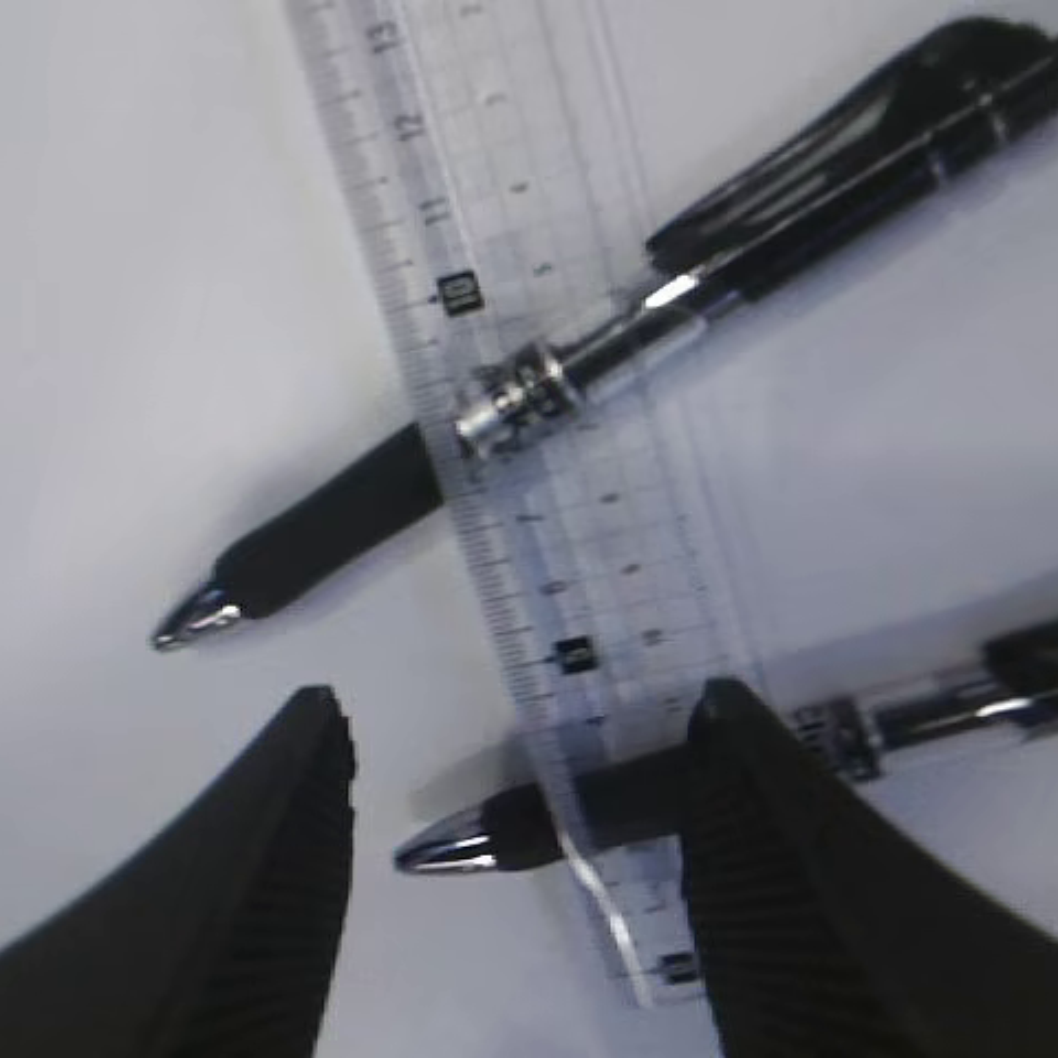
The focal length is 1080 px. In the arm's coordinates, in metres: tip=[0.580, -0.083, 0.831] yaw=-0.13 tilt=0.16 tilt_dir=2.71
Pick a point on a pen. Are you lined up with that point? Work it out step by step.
Pen: pixel (979, 82)
Spot straight below the gripper: (540, 583)
Error right in the image ≈ 0.049 m
Error up in the image ≈ 0.066 m
Image right, in the arm's axes = (cos(yaw), sin(yaw)) = (cos(-0.13), sin(-0.13)) = (0.992, -0.130)
Image up, in the arm's axes = (-sin(yaw), cos(yaw)) = (0.130, 0.992)
Move = error right × image right + error up × image up = 0.049 × (0.992, -0.130) + 0.066 × (0.130, 0.992) = (0.057, 0.059) m
Goal = tip + move = (0.580, -0.083) + (0.057, 0.059) = (0.637, -0.024) m
Distance to move = √(0.057² + 0.059²) = 0.082 m
Lined up (within 0.02 m)? 0.082 ≥ 0.02, so no
